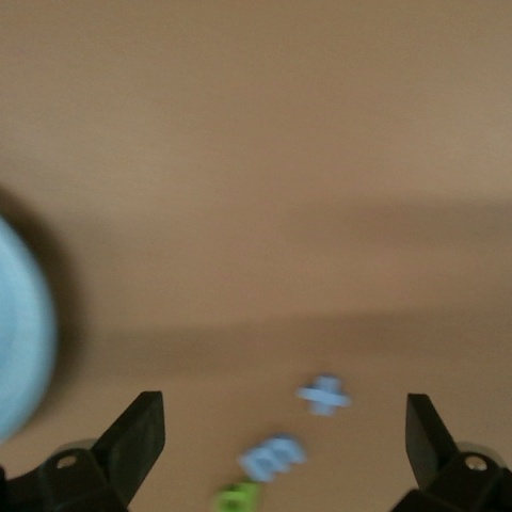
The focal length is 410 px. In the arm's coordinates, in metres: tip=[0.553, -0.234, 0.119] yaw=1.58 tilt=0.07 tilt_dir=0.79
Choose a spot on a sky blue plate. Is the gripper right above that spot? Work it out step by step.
Sky blue plate: at (10, 312)
Spot straight below the gripper: (287, 325)
Gap right in the picture ≈ -0.182 m
Gap up in the picture ≈ 0.018 m
Picture right, in the arm's axes = (cos(yaw), sin(yaw)) = (cos(1.58), sin(1.58)) = (-0.009, 1.000)
Picture up, in the arm's axes = (-sin(yaw), cos(yaw)) = (-1.000, -0.009)
Move = gap right · picture right + gap up · picture up = -0.182 · (-0.009, 1.000) + 0.018 · (-1.000, -0.009) = (-0.016, -0.182) m
Target = tip + move = (0.553, -0.234) + (-0.016, -0.182) = (0.537, -0.416) m
Length of the move = √((-0.016)² + (-0.182)²) = 0.183 m
Lined up (within 0.02 m)? 0.183 ≥ 0.02, so no
